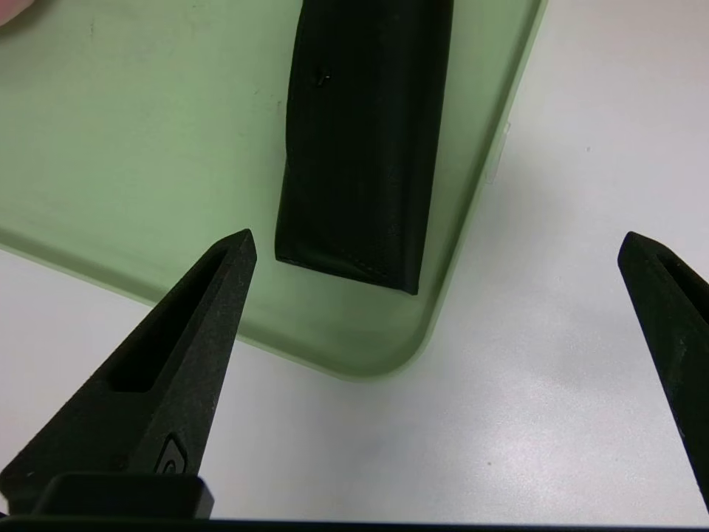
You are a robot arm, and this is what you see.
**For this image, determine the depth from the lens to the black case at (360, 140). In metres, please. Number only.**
0.197

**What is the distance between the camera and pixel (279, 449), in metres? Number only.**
0.246

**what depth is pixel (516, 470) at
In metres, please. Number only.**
0.223

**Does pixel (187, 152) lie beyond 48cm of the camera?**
no

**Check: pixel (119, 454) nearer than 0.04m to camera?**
no

